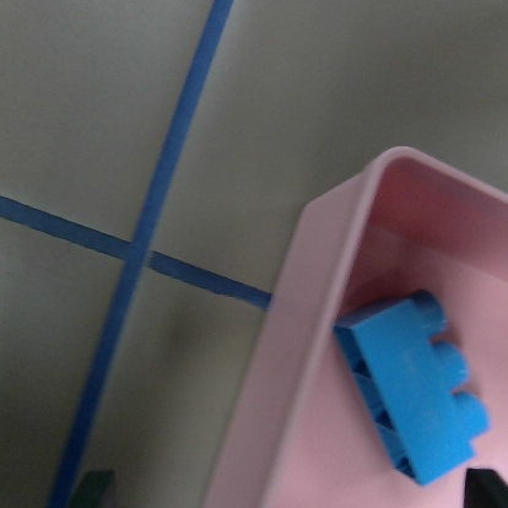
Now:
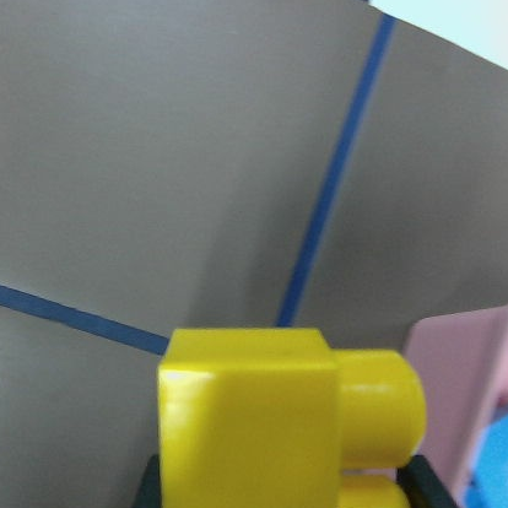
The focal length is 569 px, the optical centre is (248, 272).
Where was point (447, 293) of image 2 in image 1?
[346, 176]
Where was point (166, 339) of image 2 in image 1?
[19, 206]
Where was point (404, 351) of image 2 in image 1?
[294, 236]
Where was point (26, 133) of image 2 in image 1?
out of view
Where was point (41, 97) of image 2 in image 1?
out of view
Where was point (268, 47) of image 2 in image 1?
out of view
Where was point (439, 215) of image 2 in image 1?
[342, 88]
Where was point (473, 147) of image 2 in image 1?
[384, 15]
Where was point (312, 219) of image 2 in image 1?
[193, 82]
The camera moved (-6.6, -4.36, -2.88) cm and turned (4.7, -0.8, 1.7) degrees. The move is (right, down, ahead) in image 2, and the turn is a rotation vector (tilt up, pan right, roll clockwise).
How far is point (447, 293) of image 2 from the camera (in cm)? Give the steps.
Match in image 1: (346, 176)
Lens distortion: small
Without the rotation = (346, 176) rotated by (-4.7, 0.8, -1.7) degrees = (351, 220)
Shift in x = 351 - 447 = -96 px
Pixels from centre = 351 - 248 = 103 px
Depth = (focal length * move right - pixels from centre * move ahead) / shift = (569 * (-6.6) - 103 * (-2.88)) / (-96) = (-3755.4 - (-296.64)) / (-96) = -3458.76 / (-96) = 36.0 cm
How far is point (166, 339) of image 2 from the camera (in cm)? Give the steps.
Match in image 1: (19, 206)
Lens distortion: small
Without the rotation = (19, 206) rotated by (-4.7, 0.8, -1.7) degrees = (28, 260)
Shift in x = 28 - 166 = -138 px
Pixels from centre = 28 - 248 = -220 px
Depth = (focal length * move right - pixels from centre * move ahead) / shift = (569 * (-6.6) - (-220) * (-2.88)) / (-138) = (-3755.4 - 633.6) / (-138) = -4389 / (-138) = 31.8 cm
